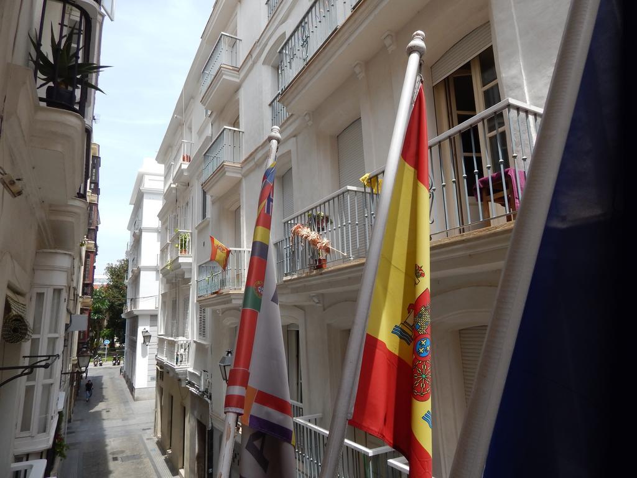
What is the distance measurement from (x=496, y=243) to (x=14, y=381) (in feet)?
20.0

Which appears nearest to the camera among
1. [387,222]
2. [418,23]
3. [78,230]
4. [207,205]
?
[387,222]

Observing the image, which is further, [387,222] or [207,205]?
[207,205]

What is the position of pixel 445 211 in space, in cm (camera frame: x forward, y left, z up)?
(413, -125, 27)

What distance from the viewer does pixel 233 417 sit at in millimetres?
2734

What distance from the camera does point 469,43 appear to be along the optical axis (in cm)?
530

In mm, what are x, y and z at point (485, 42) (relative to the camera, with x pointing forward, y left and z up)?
(5059, -2010, 2369)

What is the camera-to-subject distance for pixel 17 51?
3.81m

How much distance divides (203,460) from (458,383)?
1133 centimetres

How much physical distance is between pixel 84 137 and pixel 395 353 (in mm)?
4074

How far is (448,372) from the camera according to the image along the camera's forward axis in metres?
5.07

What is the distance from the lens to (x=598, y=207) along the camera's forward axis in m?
1.06

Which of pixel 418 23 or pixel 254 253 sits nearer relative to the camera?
pixel 254 253

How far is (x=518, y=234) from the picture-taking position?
43.4 inches

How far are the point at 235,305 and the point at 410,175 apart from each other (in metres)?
8.85

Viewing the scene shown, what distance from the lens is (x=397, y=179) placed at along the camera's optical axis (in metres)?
2.46

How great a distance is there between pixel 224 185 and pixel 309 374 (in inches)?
263

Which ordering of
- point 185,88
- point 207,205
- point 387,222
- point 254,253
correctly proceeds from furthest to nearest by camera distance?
point 185,88, point 207,205, point 254,253, point 387,222

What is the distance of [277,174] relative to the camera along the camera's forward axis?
10195 millimetres

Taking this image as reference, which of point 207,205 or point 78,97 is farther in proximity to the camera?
point 207,205

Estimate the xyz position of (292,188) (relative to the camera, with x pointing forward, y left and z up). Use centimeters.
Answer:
(985, 62, 117)

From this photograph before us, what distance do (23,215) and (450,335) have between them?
535cm

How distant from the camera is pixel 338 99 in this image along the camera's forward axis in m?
7.55
